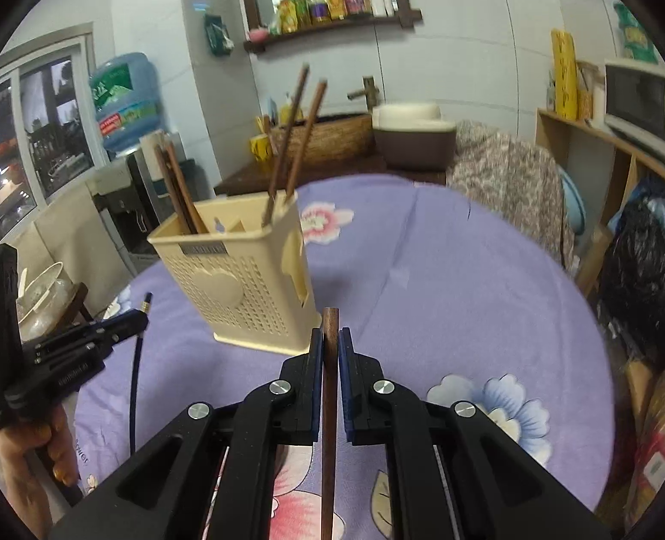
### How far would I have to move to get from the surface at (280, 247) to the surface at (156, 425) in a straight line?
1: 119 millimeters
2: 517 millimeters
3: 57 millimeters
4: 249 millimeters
4

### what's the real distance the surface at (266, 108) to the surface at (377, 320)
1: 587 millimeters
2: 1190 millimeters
2

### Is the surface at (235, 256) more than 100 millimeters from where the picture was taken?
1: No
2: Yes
2

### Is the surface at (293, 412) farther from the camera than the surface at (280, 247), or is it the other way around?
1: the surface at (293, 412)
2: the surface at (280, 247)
2

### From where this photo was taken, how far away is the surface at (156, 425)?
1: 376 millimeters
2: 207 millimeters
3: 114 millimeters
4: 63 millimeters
2

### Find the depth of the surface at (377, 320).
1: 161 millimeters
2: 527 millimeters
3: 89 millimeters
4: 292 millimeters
4

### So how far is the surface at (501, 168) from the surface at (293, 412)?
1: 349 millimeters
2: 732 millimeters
2

